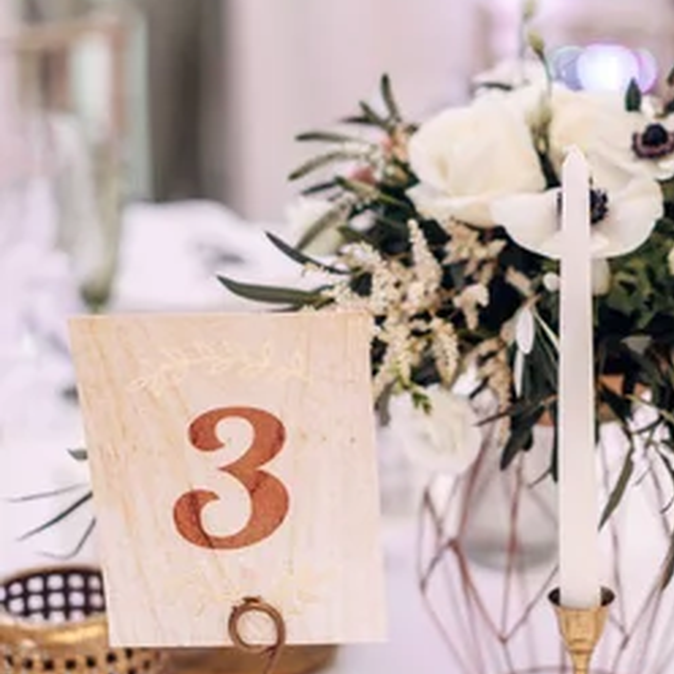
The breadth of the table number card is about 0.13 m.
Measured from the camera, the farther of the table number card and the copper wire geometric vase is the copper wire geometric vase.
